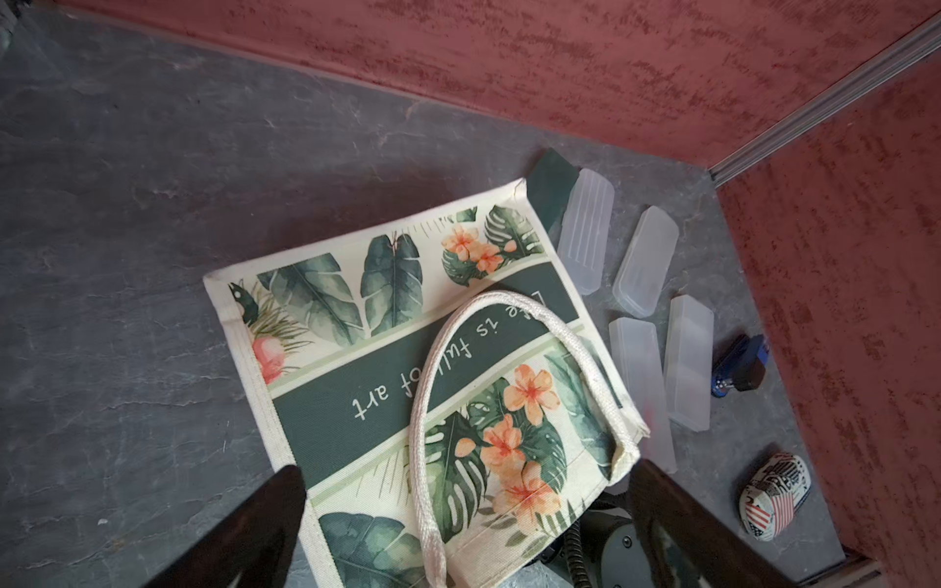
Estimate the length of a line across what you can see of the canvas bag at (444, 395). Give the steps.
Actual size ≈ 26.6 cm
Edges: (271, 459), (600, 338)
Apparent size = √((600 - 271)² + (459 - 338)²) = 351 px
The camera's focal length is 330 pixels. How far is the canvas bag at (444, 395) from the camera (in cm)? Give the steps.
Depth = focal length · actual size / apparent size = 330 · 26.6 / 351 = 25.0 cm
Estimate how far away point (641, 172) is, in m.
0.666
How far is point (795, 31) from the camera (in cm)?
49.7
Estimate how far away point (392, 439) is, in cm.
23.9
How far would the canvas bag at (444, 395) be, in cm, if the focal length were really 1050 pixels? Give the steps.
Depth = focal length · actual size / apparent size = 1050 · 26.6 / 351 = 79.6 cm
